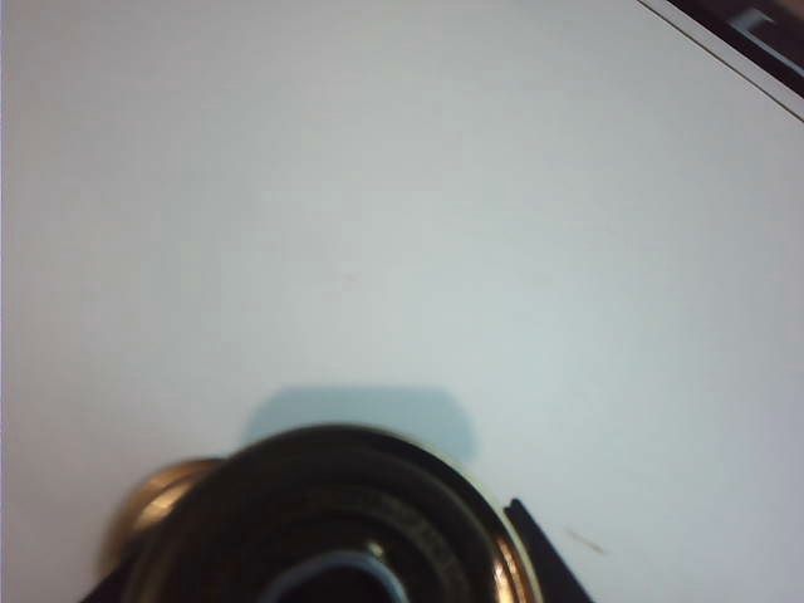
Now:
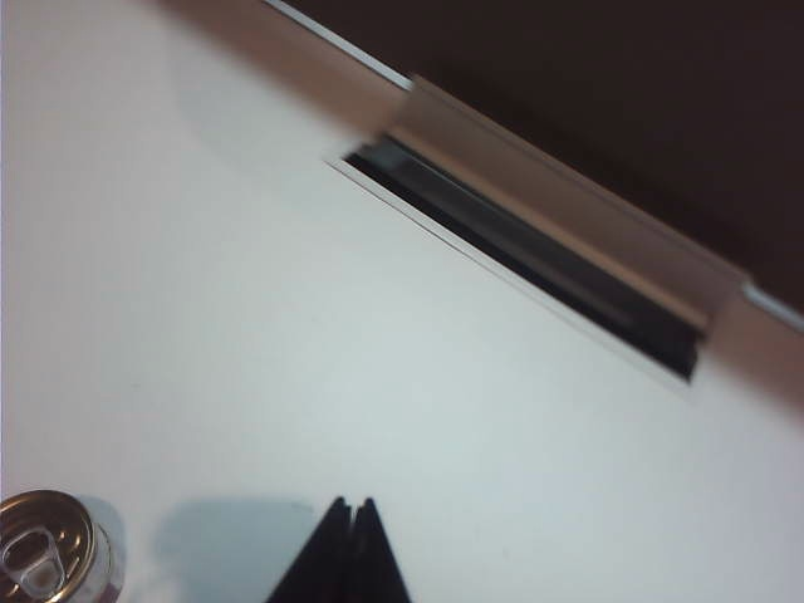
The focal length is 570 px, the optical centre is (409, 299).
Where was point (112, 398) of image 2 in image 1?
[309, 280]
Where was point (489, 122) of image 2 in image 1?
out of view
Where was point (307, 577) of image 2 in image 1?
on the gripper
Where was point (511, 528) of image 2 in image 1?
out of view
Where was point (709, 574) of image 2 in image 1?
out of view
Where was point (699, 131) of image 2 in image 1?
out of view
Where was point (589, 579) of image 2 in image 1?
out of view
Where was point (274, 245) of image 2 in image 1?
[558, 103]
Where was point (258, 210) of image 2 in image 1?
[539, 51]
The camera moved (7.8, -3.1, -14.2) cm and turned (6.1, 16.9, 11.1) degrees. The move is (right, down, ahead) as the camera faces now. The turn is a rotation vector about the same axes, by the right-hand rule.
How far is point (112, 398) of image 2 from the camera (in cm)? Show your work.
In image 1: (309, 280)
Lens distortion: small
Corrected for the turn = (309, 280) rotated by (-6.1, -16.9, -11.1) degrees = (125, 381)
Parallax in y = 381 - 398 = -17 px
Pixels from centre = 381 - 299 = 82 px
Depth = (focal length · move down - pixels from centre · move ahead) / parallax = (570 · (-3.1) - 82 · (-14.2)) / (-17) = (-1767 - (-1164.4)) / (-17) = -602.6 / (-17) = 35.4 cm
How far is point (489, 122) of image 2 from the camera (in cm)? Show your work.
In image 1: out of view, so can't triangulate
Depth ≈ 53.1 cm
